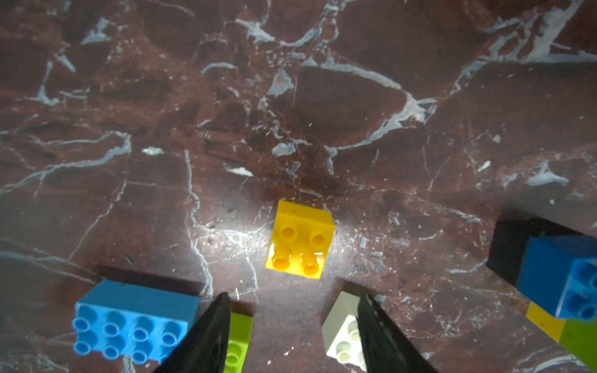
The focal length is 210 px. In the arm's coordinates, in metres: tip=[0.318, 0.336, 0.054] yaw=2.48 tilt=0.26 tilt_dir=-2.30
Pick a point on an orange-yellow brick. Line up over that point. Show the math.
Orange-yellow brick: at (303, 226)
Spot straight below the gripper: (294, 273)
Gap right in the picture ~ 0.005 m
Gap up in the picture ~ 0.026 m
Picture right, in the arm's axes = (cos(yaw), sin(yaw)) = (cos(2.48), sin(2.48)) = (-0.789, 0.614)
Picture up, in the arm's axes = (-sin(yaw), cos(yaw)) = (-0.614, -0.789)
Move = gap right * picture right + gap up * picture up = 0.005 * (-0.789, 0.614) + 0.026 * (-0.614, -0.789) = (-0.020, -0.017) m
Target = tip + move = (0.318, 0.336) + (-0.020, -0.017) = (0.298, 0.319) m
Distance to move = sqrt((-0.020)**2 + (-0.017)**2) = 0.026 m
Lined up to begin with (within 0.02 m)? 0.026 >= 0.02, so no
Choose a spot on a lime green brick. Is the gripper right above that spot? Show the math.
Lime green brick: at (241, 323)
Spot straight below the gripper: (294, 273)
Gap right in the picture ~ -0.036 m
Gap up in the picture ~ -0.045 m
Picture right, in the arm's axes = (cos(yaw), sin(yaw)) = (cos(2.48), sin(2.48)) = (-0.789, 0.614)
Picture up, in the arm's axes = (-sin(yaw), cos(yaw)) = (-0.614, -0.789)
Move = gap right * picture right + gap up * picture up = -0.036 * (-0.789, 0.614) + (-0.045) * (-0.614, -0.789) = (0.056, 0.013) m
Target = tip + move = (0.318, 0.336) + (0.056, 0.013) = (0.374, 0.349) m
Distance to move = sqrt(0.056**2 + 0.013**2) = 0.057 m
Lined up (within 0.02 m)? 0.057 >= 0.02, so no
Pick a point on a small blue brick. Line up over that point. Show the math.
Small blue brick: at (135, 321)
Spot straight below the gripper: (294, 273)
Gap right in the picture ~ -0.093 m
Gap up in the picture ~ -0.030 m
Picture right, in the arm's axes = (cos(yaw), sin(yaw)) = (cos(2.48), sin(2.48)) = (-0.789, 0.614)
Picture up, in the arm's axes = (-sin(yaw), cos(yaw)) = (-0.614, -0.789)
Move = gap right * picture right + gap up * picture up = -0.093 * (-0.789, 0.614) + (-0.030) * (-0.614, -0.789) = (0.092, -0.033) m
Target = tip + move = (0.318, 0.336) + (0.092, -0.033) = (0.410, 0.303) m
Distance to move = sqrt(0.092**2 + (-0.033)**2) = 0.098 m
Lined up to begin with (within 0.02 m)? 0.098 >= 0.02, so no
